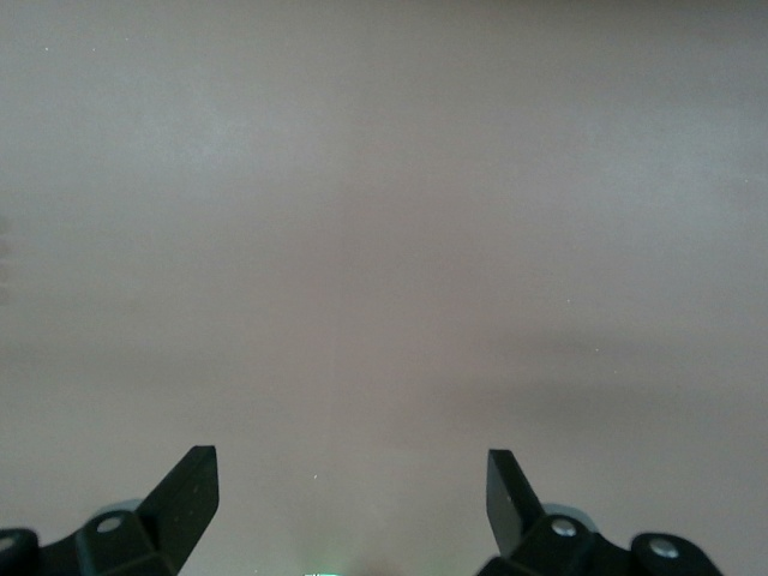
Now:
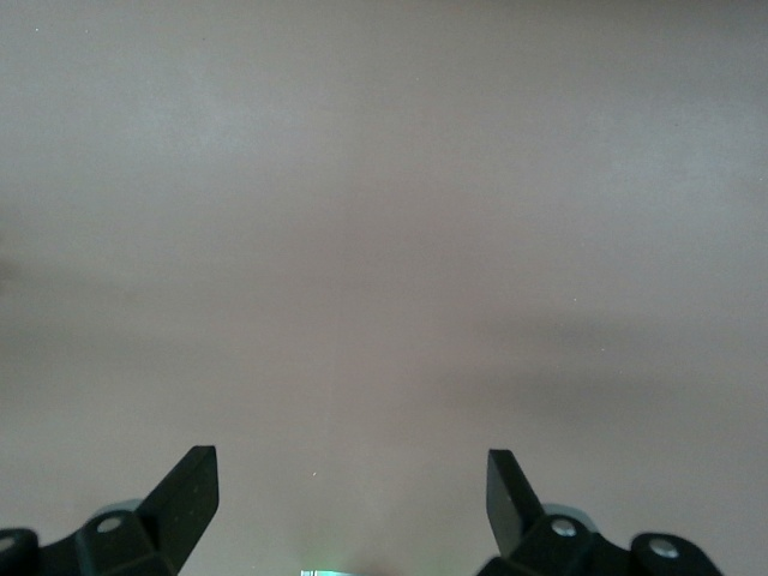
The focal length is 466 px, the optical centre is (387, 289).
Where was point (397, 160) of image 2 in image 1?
[392, 167]
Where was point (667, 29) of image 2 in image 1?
[650, 38]
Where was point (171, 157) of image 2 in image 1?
[173, 168]
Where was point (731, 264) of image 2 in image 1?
[720, 264]
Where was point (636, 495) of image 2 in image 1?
[635, 494]
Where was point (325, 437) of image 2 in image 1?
[326, 440]
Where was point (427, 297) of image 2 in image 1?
[424, 300]
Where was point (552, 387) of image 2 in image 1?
[548, 387]
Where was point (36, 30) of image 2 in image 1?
[46, 50]
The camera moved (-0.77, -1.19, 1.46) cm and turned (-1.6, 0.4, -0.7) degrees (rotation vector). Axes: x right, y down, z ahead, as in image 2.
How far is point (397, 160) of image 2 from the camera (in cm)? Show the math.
In image 1: (392, 167)
Lens distortion: small
With the camera's turn undone = (392, 167) rotated by (1.6, -0.4, 0.7) degrees = (390, 153)
Shift in x = 390 - 397 = -7 px, too small to triangulate
Depth by eye ~ 56.7 cm
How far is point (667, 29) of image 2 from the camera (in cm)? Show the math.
In image 1: (650, 38)
Lens distortion: small
With the camera's turn undone = (650, 38) rotated by (1.6, -0.4, 0.7) degrees = (653, 25)
Shift in x = 653 - 667 = -14 px
Pixels from centre = 653 - 387 = 266 px
Depth = (focal length * move right - pixels from centre * move ahead) / shift = (466 * (-0.77) - 266 * 1.46) / (-14) = (-358.82 - 388.36) / (-14) = -747.18 / (-14) = 53.4 cm
